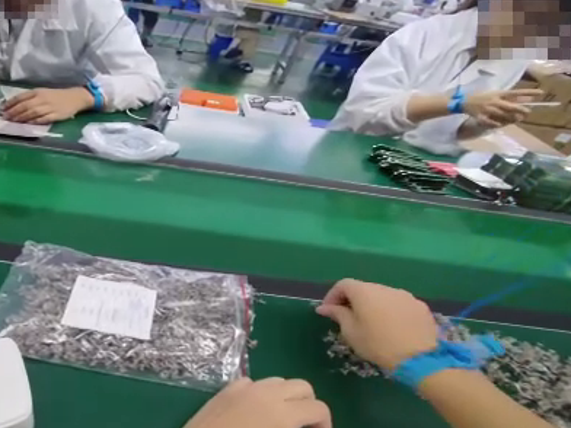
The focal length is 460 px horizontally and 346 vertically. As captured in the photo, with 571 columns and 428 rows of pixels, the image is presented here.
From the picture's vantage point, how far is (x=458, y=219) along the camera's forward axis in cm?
129.1

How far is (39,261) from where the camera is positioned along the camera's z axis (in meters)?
0.423

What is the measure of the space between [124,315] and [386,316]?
21.9 centimetres

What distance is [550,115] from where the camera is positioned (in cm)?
357.6

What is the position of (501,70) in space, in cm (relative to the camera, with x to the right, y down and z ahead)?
(48.1, -44.9, 138.4)

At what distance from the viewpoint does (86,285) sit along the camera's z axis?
15.48 inches

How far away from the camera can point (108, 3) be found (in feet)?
2.976

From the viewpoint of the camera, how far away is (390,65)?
124.8 cm

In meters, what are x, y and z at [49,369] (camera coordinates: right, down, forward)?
(-0.194, 0.175, 0.337)

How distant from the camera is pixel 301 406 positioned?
334mm

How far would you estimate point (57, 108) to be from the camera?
2.583 ft

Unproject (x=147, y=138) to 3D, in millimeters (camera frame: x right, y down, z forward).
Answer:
(-235, -173, 776)

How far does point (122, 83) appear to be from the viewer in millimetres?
893
